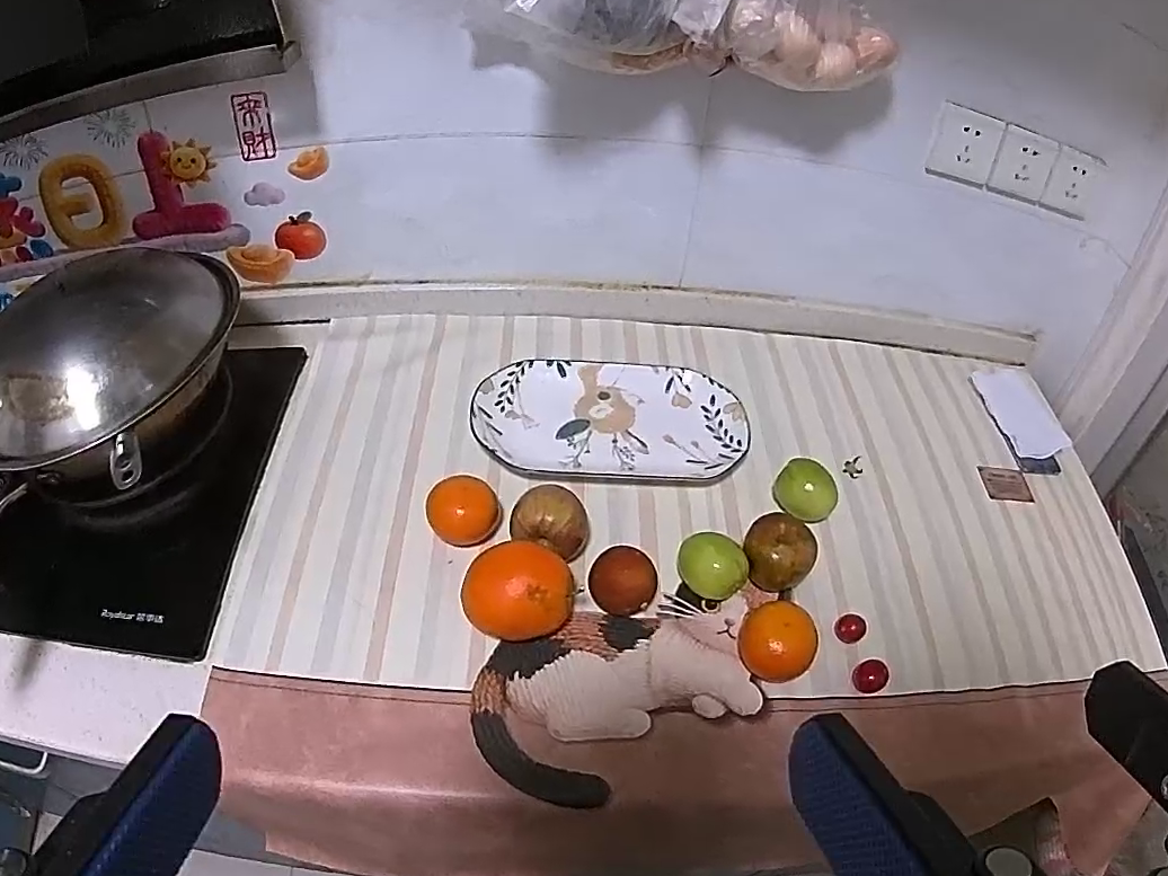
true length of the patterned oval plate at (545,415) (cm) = 28.1
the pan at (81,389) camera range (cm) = 49.6
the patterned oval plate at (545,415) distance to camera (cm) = 69.8
